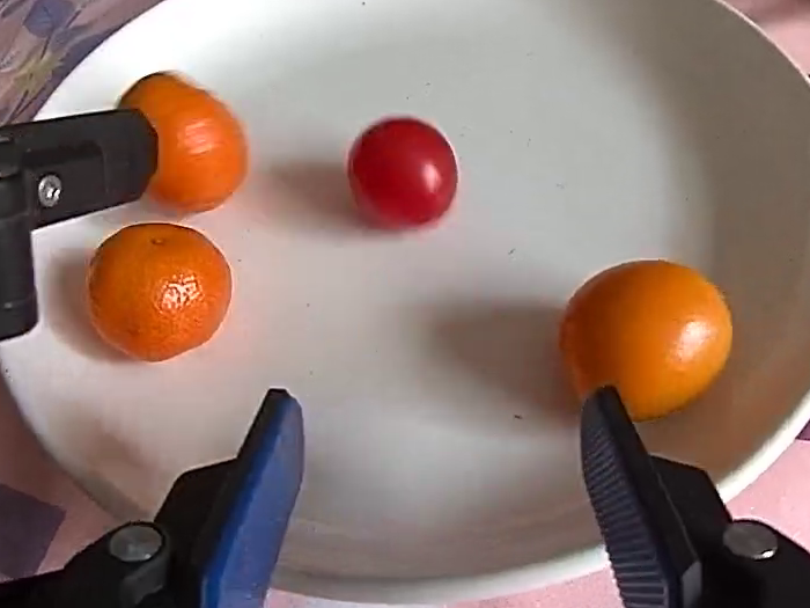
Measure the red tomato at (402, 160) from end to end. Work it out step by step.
True size ≈ 3.1 cm
Opposite edges: (402, 117), (402, 227)
Size in the image = 227 − 117 = 110 px
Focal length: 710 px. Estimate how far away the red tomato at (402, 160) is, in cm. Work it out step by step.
Distance = focal length × true size ÷ size in the image = 710 × 3.1 ÷ 110 = 20.0 cm
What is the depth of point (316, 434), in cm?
16.7
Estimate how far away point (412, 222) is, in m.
0.205
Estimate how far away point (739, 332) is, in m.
0.168
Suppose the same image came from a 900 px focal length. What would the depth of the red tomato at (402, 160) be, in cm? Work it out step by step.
Distance = focal length × true size ÷ size in the image = 900 × 3.1 ÷ 110 = 25.4 cm
